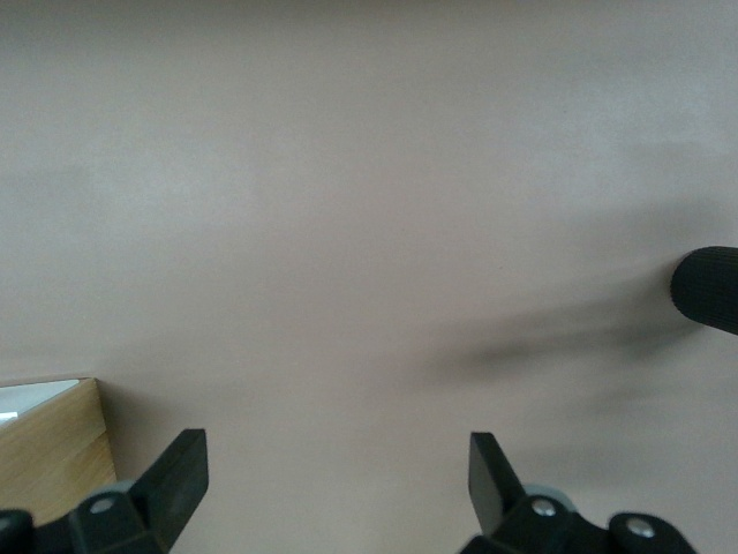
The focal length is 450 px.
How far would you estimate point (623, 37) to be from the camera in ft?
1.696

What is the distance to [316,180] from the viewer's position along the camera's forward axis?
546 mm

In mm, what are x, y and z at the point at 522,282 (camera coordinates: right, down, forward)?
(190, 4, 561)

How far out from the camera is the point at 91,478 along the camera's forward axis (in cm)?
55.9

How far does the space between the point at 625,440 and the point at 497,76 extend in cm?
49.5

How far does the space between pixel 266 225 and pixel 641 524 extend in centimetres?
50.9

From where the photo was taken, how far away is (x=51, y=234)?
56.2 cm

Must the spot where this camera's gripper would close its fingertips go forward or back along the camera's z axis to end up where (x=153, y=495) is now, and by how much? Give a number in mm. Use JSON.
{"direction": "back", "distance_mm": 50}

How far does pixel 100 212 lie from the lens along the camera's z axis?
0.557 metres

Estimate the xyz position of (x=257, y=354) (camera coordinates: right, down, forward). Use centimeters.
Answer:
(-14.9, 9.9, 58.1)

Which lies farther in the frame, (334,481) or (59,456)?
(334,481)

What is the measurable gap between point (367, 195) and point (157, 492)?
0.464 metres

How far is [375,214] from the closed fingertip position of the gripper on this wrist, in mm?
412

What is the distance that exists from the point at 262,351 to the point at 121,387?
7.80 inches

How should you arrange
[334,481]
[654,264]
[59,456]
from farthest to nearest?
[334,481] > [654,264] > [59,456]

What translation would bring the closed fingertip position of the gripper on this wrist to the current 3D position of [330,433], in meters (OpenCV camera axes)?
(-0.045, 0.147, 0.431)

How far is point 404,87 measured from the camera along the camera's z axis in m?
0.529

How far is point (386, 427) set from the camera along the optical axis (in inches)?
23.33

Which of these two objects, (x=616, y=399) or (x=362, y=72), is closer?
(x=362, y=72)

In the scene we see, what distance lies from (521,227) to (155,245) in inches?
18.10

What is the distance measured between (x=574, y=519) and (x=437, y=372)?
485 millimetres

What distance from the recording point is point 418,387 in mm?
583

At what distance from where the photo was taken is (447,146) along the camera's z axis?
538 mm

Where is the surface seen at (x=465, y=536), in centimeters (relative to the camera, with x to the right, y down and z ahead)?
(13.0, 35.7, 61.4)

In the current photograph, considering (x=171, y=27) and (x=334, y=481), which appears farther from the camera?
(x=334, y=481)

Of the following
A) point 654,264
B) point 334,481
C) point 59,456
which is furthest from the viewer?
point 334,481

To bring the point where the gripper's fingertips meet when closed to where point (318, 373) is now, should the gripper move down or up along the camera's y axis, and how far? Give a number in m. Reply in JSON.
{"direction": "down", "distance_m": 0.064}
